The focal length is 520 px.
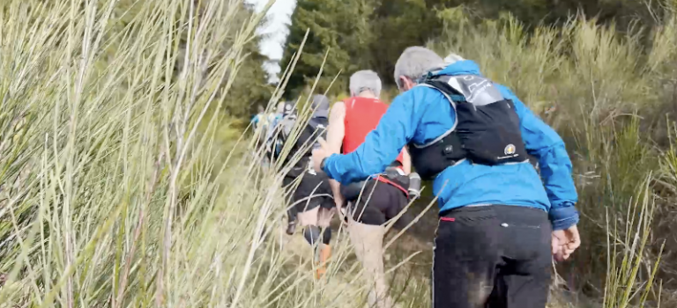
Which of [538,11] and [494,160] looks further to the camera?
[538,11]

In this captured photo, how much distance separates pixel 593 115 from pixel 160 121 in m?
4.11

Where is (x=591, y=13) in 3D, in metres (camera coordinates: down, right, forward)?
(-1.97, 3.55, 7.26)

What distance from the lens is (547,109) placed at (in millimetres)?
4535

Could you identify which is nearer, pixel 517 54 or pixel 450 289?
pixel 450 289

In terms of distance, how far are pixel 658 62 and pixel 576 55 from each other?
87 cm

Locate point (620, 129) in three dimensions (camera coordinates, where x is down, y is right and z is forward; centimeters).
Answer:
(-18, 212, 390)

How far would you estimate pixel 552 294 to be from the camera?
374 cm

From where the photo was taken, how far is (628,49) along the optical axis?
4844mm

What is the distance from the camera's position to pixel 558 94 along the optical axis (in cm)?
467

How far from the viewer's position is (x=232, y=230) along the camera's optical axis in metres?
0.89

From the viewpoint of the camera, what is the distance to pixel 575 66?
5.27 meters

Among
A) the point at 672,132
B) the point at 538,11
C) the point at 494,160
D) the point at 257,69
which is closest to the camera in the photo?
the point at 494,160

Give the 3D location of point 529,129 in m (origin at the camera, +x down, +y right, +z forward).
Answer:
(-0.09, 0.74, 2.01)

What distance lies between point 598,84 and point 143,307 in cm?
461

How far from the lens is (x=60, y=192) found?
0.78m

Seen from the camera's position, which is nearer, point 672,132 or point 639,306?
point 639,306

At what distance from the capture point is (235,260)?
0.87 m

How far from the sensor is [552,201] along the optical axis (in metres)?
2.02

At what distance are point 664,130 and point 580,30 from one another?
5.51 feet

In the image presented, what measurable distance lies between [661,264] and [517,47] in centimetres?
273

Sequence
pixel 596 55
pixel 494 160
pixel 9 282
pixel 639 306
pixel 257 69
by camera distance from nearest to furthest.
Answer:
pixel 9 282
pixel 639 306
pixel 494 160
pixel 596 55
pixel 257 69

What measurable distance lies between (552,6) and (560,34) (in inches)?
47.8
